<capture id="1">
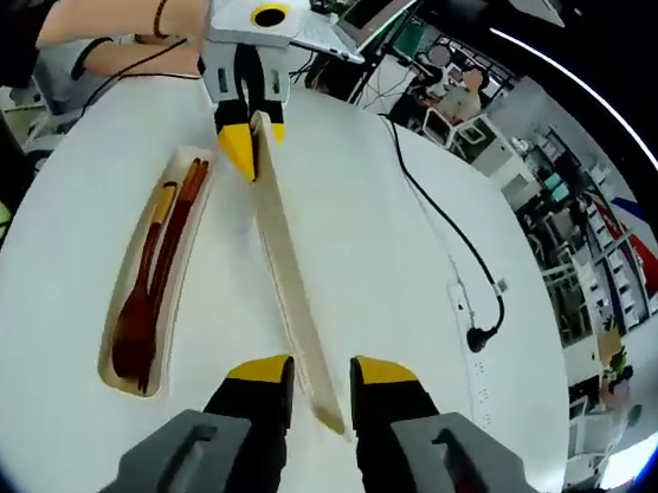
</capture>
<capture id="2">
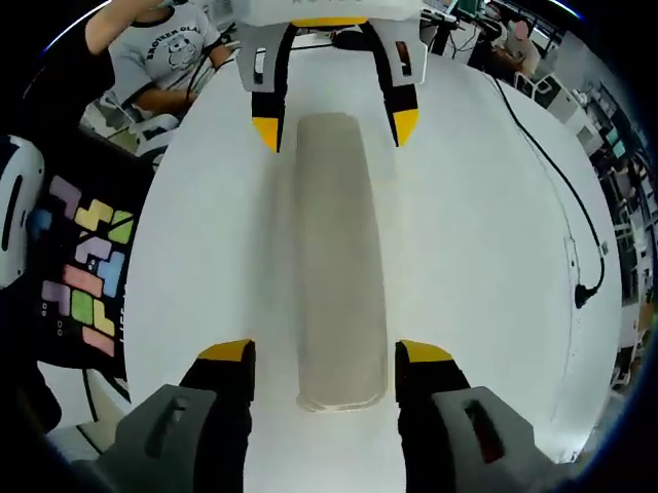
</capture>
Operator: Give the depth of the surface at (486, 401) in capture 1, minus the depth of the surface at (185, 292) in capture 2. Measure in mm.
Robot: 91 mm
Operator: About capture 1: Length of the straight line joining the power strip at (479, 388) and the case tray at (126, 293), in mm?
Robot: 414 mm
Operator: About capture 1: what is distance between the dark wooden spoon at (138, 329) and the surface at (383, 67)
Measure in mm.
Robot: 1896 mm
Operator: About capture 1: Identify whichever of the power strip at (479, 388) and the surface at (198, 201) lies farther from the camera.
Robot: the power strip at (479, 388)
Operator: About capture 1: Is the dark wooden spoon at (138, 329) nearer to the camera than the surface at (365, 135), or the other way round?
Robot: the dark wooden spoon at (138, 329)
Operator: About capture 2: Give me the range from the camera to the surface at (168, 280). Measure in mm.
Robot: 157 mm
